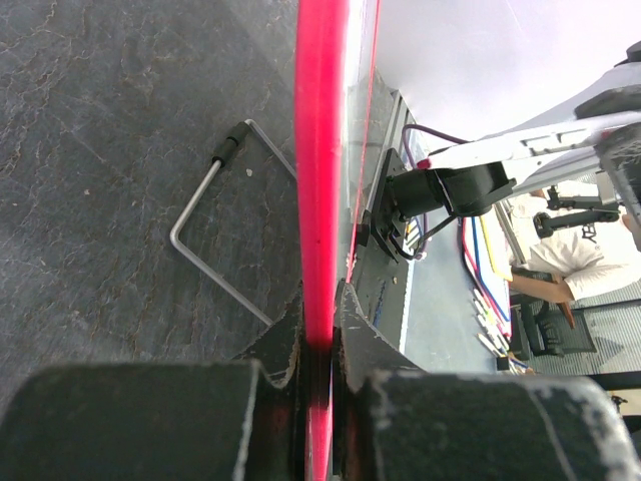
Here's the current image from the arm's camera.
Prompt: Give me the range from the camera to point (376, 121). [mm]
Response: 613 mm

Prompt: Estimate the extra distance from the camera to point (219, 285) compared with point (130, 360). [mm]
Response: 63 mm

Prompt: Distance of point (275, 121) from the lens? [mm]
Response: 377 mm

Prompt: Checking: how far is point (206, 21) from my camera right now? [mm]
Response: 331 mm

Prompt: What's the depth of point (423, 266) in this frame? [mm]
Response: 606 mm

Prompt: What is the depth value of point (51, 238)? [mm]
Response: 188 mm

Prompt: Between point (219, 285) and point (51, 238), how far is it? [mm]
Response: 104 mm

